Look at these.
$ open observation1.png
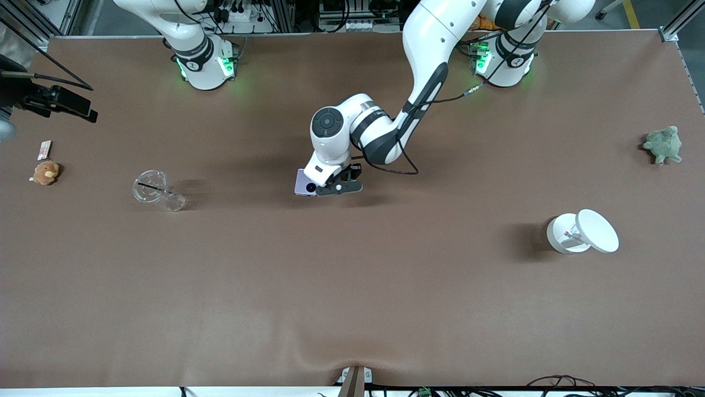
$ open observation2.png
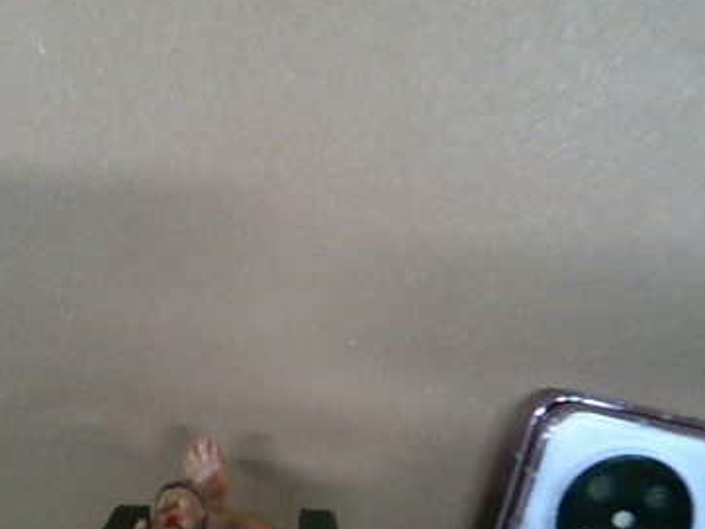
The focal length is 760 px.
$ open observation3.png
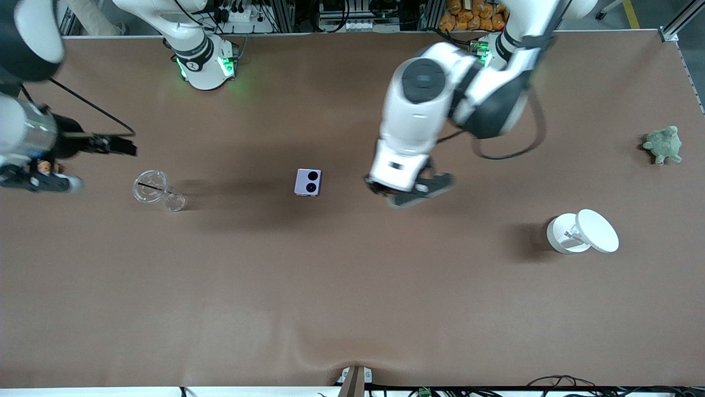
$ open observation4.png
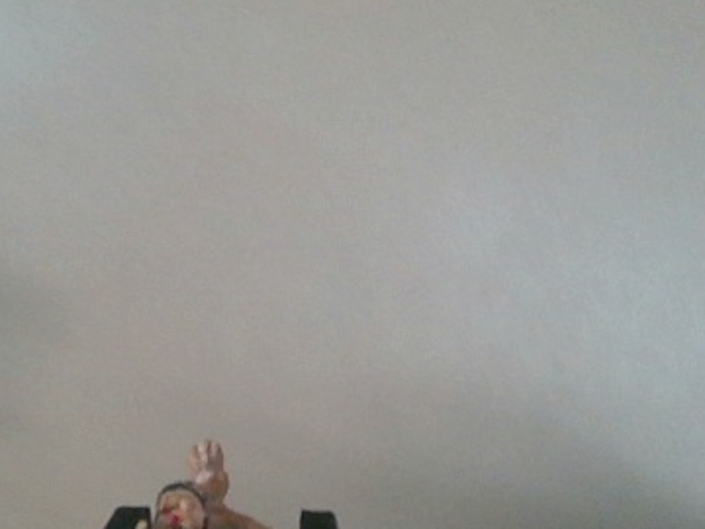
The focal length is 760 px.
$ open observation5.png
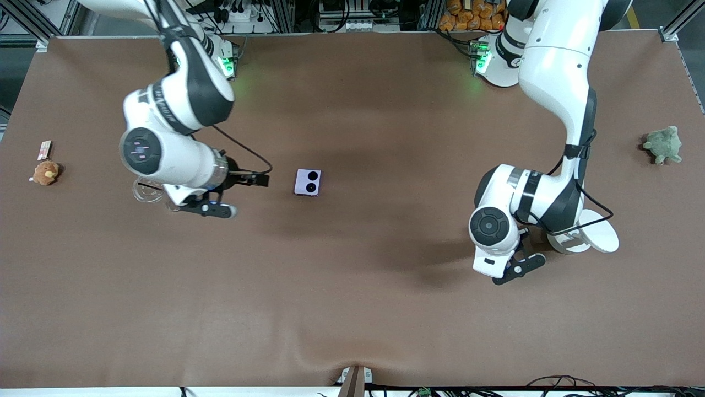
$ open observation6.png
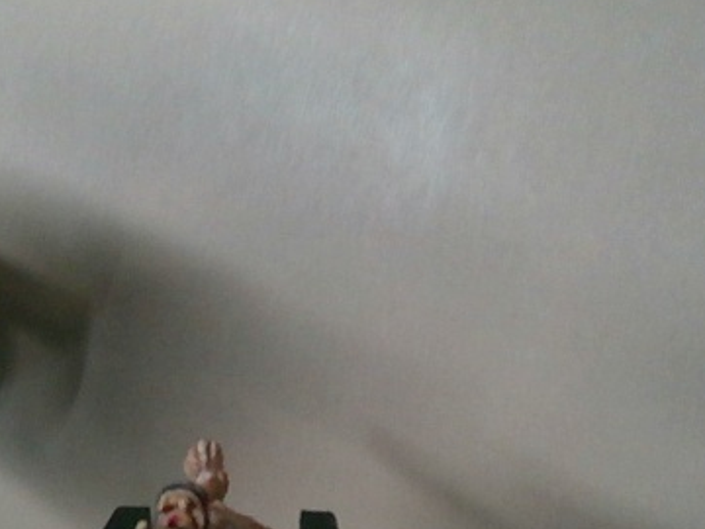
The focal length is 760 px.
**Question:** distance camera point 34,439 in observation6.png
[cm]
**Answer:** 28.9

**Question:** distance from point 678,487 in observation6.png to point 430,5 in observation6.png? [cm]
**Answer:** 15.1

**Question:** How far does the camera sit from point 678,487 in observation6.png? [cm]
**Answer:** 21.0

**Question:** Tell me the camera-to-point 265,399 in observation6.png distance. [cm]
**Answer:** 25.2

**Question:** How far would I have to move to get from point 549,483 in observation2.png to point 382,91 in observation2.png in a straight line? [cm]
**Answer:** 9.5

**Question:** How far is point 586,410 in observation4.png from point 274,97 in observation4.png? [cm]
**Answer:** 26.5

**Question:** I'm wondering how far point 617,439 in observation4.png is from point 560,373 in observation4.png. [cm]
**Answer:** 5.7

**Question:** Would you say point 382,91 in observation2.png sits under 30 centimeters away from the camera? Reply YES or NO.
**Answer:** YES.

